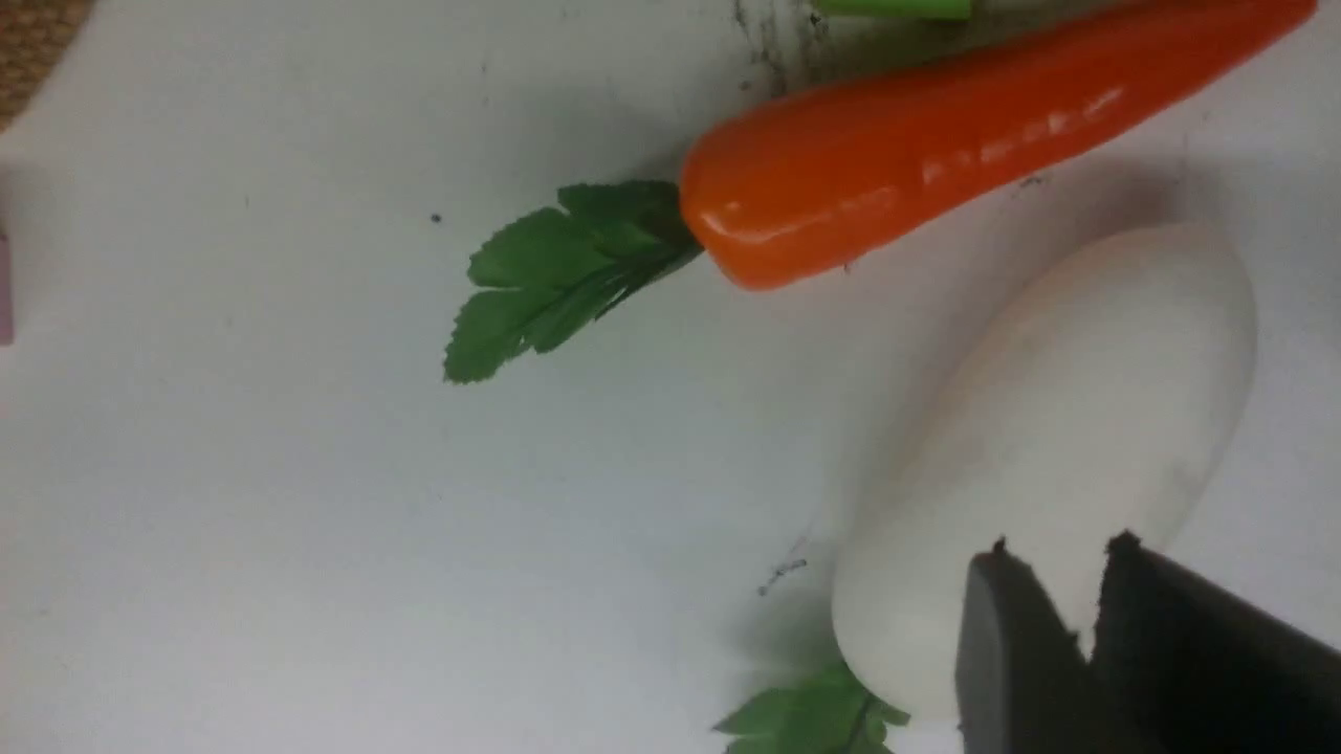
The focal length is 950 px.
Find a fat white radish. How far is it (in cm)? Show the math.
Location: (1086, 412)
Edges: (888, 701), (1220, 237)
Span in the image = √((1220 - 888)² + (701 - 237)²) = 571 px
True span ≈ 12.5 cm
Distance = focal length × true span / span in the image = 950 × 12.5 / 571 = 20.8 cm
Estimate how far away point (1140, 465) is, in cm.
19.5
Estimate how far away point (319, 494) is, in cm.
28.7
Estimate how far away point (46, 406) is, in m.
0.303
